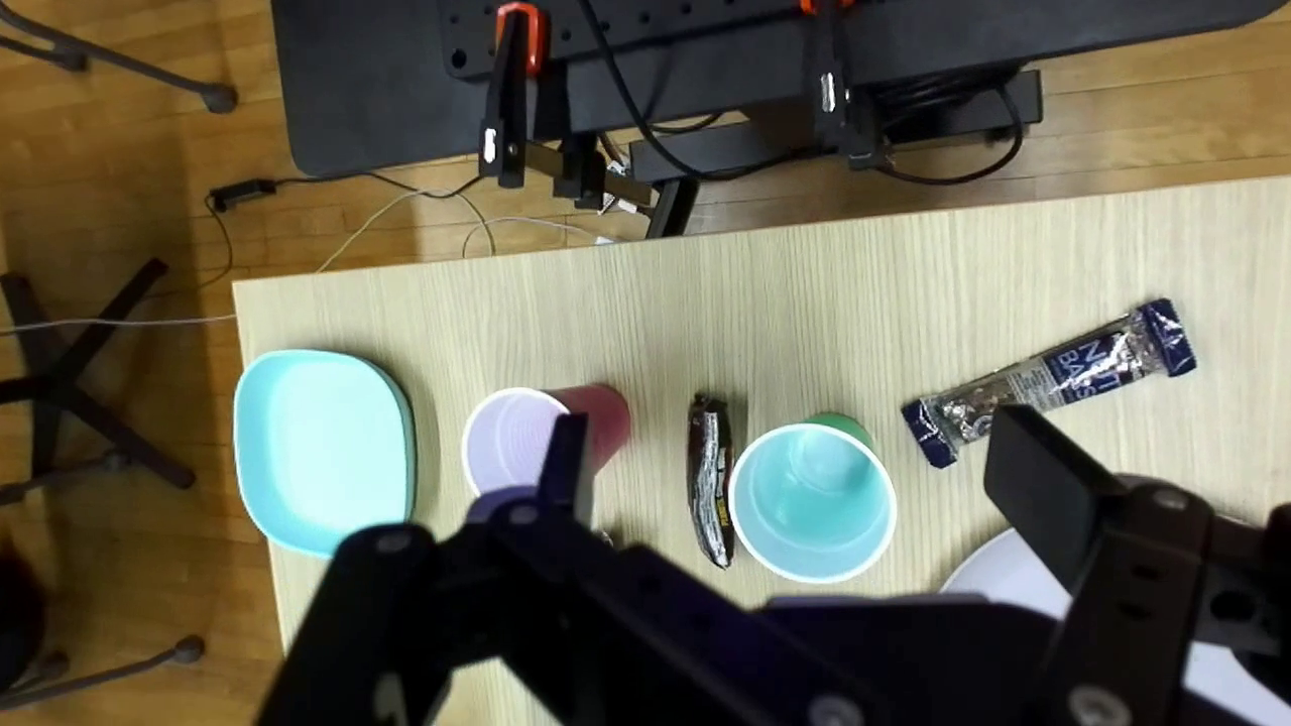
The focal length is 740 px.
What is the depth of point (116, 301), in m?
1.697
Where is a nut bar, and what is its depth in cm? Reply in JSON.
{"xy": [1075, 372], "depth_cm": 46.1}
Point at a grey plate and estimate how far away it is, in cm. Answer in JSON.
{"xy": [1013, 575], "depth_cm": 48.8}
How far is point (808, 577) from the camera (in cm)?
43.1
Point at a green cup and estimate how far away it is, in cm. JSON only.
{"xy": [813, 504], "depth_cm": 51.6}
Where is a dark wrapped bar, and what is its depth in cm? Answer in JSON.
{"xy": [708, 479], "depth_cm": 53.3}
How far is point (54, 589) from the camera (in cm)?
205.2
